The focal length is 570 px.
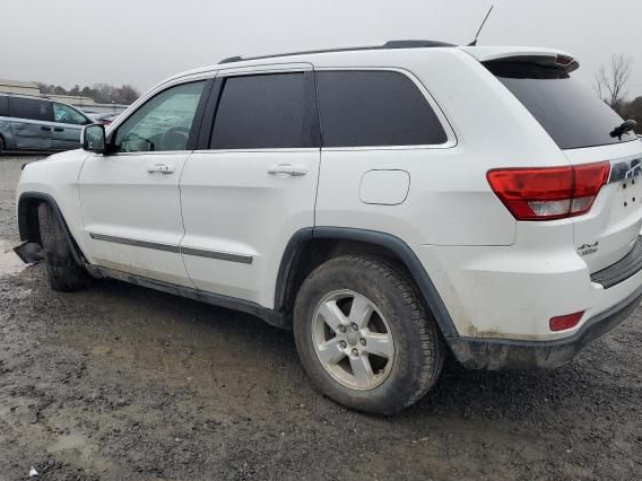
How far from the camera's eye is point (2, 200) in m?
9.14

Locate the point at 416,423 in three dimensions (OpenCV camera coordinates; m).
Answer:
(0.48, 0.93, 2.86)

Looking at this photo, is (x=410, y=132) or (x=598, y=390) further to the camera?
(x=598, y=390)

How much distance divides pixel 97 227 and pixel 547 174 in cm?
314

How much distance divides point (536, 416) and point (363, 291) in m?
1.17

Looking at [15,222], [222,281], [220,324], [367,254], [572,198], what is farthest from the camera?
[15,222]

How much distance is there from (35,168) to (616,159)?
421cm

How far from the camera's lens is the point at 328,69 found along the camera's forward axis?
9.89 ft

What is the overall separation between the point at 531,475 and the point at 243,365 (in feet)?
5.78

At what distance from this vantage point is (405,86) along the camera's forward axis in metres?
2.71

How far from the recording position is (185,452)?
2.59 meters

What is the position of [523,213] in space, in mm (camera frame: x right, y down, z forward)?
(827, -108, 2298)

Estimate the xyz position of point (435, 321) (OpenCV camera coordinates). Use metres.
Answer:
(0.54, 0.38, 2.66)

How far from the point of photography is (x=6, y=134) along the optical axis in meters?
15.5

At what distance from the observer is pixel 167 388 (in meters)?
3.18

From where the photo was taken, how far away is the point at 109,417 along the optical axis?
2.87 meters

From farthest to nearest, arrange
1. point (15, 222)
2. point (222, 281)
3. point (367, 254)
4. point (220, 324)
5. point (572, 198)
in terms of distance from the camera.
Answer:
1. point (15, 222)
2. point (220, 324)
3. point (222, 281)
4. point (367, 254)
5. point (572, 198)

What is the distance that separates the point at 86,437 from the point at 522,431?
212cm

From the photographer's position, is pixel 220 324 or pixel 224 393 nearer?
pixel 224 393

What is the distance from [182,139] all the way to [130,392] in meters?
1.57

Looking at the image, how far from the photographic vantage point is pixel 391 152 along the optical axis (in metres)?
2.63

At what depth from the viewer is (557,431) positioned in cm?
280

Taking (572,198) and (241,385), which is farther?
(241,385)
